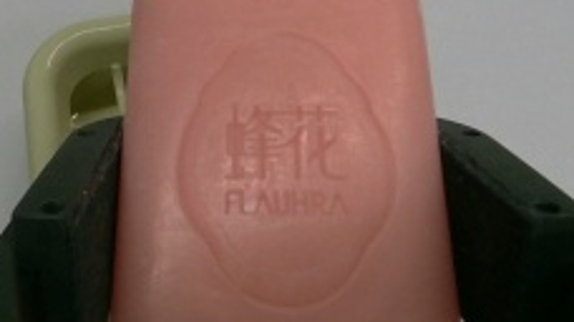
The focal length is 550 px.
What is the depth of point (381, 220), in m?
0.077
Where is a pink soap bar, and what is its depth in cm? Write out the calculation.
Location: (285, 308)
Endpoints: (122, 196), (441, 196)
Span in the image = 441 - 122 = 319 px
Actual span ~ 4.7 cm
Distance = focal length * actual span / span in the image = 550 * 4.7 / 319 = 8.1 cm
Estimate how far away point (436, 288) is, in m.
0.077
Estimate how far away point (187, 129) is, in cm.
8.1
